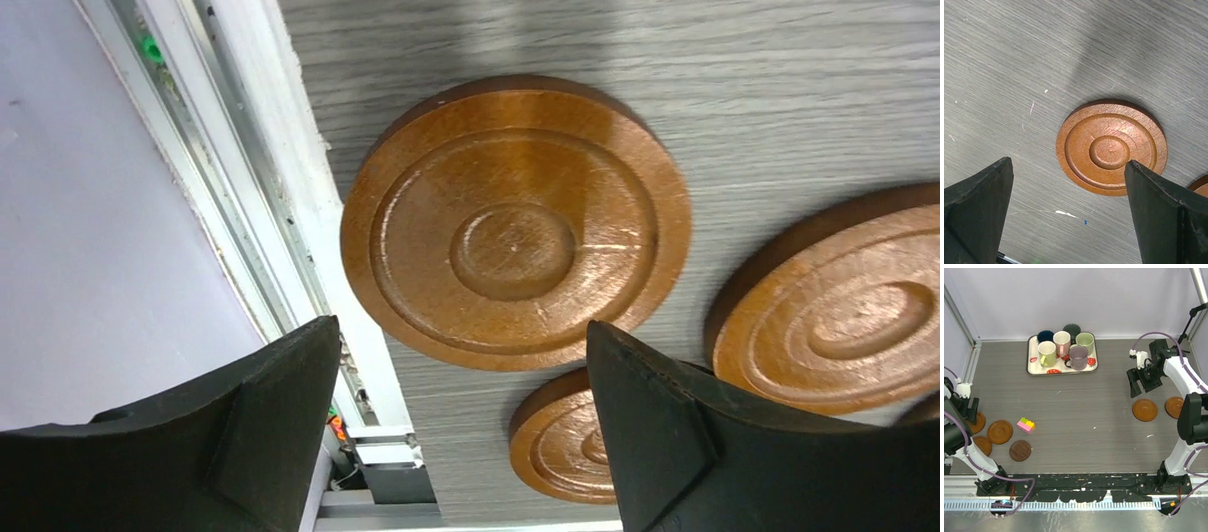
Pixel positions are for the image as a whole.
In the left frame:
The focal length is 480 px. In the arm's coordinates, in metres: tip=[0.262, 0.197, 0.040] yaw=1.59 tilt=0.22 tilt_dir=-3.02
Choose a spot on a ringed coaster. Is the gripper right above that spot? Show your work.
Ringed coaster: pixel (515, 222)
Where the gripper would land: (463, 287)
Gap right in the picture ≈ 0.016 m
Gap up in the picture ≈ 0.026 m
Picture right, in the arm's axes = (cos(yaw), sin(yaw)) = (cos(1.59), sin(1.59)) = (-0.019, 1.000)
Picture up, in the arm's axes = (-sin(yaw), cos(yaw)) = (-1.000, -0.019)
Move = gap right × picture right + gap up × picture up = 0.016 × (-0.019, 1.000) + 0.026 × (-1.000, -0.019) = (-0.026, 0.016) m
Target = tip + move = (0.262, 0.197) + (-0.026, 0.016) = (0.236, 0.213) m
Distance to move = √((-0.026)² + 0.016²) = 0.031 m
Lined up (within 0.02 m)? 0.031 ≥ 0.02, so no
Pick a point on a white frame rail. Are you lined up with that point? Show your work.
White frame rail: pixel (288, 222)
Where the gripper would land: (463, 287)
Gap right in the picture ≈ -0.064 m
Gap up in the picture ≈ 0.013 m
Picture right, in the arm's axes = (cos(yaw), sin(yaw)) = (cos(1.59), sin(1.59)) = (-0.019, 1.000)
Picture up, in the arm's axes = (-sin(yaw), cos(yaw)) = (-1.000, -0.019)
Move = gap right × picture right + gap up × picture up = -0.064 × (-0.019, 1.000) + 0.013 × (-1.000, -0.019) = (-0.012, -0.064) m
Target = tip + move = (0.262, 0.197) + (-0.012, -0.064) = (0.250, 0.133) m
Distance to move = √((-0.012)² + (-0.064)²) = 0.065 m
Lined up (within 0.02 m)? 0.065 ≥ 0.02, so no
